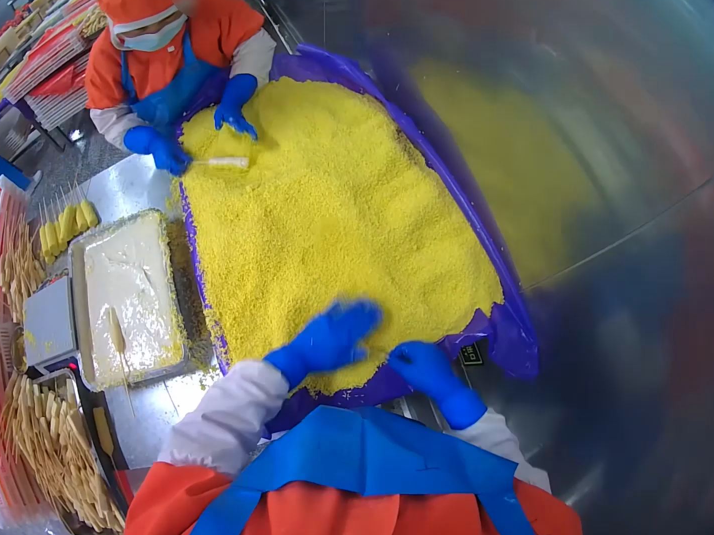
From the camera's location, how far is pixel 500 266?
0.576 m

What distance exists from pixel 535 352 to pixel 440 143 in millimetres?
512

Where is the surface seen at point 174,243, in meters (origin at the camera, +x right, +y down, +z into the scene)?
(-0.450, -0.062, 0.664)

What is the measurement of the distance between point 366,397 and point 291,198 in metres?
0.426

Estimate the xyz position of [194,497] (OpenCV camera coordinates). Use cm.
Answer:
(-14.4, 21.4, 19.4)

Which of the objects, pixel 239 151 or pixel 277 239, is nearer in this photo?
pixel 277 239

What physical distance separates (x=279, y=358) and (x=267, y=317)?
136 mm

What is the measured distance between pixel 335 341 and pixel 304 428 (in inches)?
6.91

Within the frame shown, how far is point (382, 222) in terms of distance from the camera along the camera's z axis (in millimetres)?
628

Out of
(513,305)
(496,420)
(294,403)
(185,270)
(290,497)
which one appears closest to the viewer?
(290,497)

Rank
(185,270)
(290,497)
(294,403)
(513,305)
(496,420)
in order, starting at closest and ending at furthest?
(290,497) < (496,420) < (294,403) < (513,305) < (185,270)

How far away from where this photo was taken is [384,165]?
0.661 meters

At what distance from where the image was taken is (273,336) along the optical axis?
0.567 m

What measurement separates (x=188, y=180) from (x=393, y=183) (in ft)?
1.608

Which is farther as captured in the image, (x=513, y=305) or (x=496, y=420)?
(x=513, y=305)

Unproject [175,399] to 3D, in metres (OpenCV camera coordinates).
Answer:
(-0.403, 0.301, 0.557)

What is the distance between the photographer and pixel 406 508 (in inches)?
9.08

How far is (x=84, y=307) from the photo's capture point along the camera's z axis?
1.686ft

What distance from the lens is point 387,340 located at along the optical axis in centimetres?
56.9

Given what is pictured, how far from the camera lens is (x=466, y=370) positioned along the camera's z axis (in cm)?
90.8

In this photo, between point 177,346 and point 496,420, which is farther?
point 177,346

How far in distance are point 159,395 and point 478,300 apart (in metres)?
0.736

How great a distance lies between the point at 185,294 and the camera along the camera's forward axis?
63.5 centimetres
